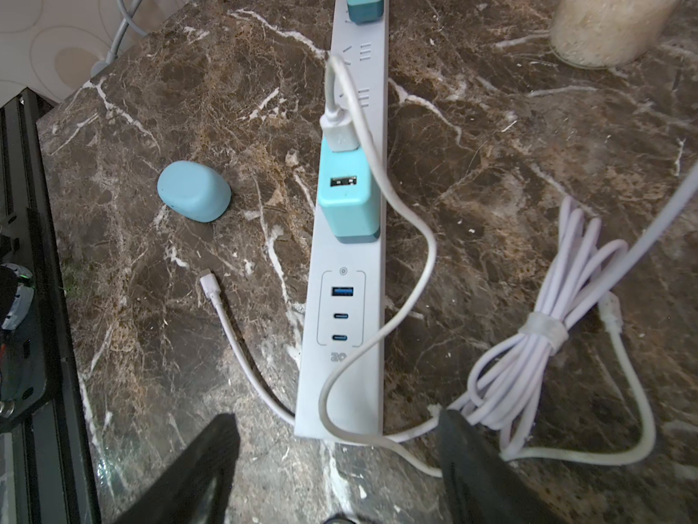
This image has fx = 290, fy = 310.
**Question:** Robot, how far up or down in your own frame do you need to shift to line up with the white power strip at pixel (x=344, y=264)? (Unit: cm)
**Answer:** 1.0 cm up

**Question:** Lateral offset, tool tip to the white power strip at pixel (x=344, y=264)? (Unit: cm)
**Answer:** 0.4 cm right

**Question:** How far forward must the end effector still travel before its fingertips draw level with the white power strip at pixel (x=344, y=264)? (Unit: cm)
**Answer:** 8.9 cm

